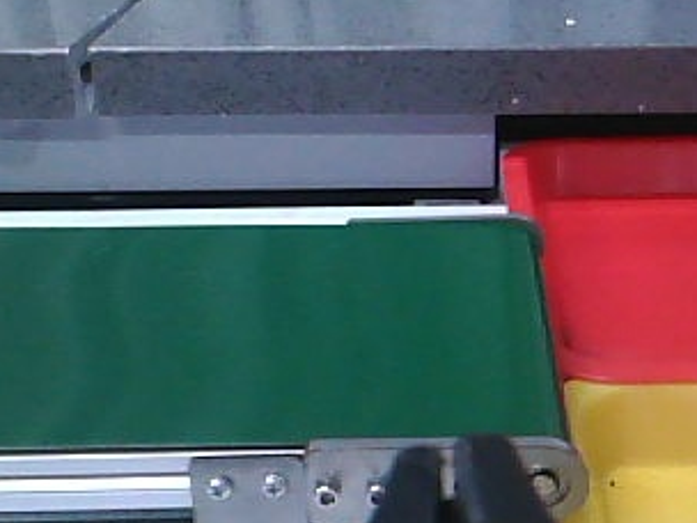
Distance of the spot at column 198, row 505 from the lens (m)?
The spot at column 198, row 505 sits about 0.337m away.
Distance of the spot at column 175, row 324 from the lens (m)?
The spot at column 175, row 324 sits about 0.399m away.
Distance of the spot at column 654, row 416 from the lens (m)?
The spot at column 654, row 416 sits about 0.415m away.
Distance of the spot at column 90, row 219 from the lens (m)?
The spot at column 90, row 219 sits about 0.651m away.
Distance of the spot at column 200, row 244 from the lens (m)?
The spot at column 200, row 244 sits about 0.456m away.
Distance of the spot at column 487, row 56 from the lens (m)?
The spot at column 487, row 56 sits about 0.594m away.
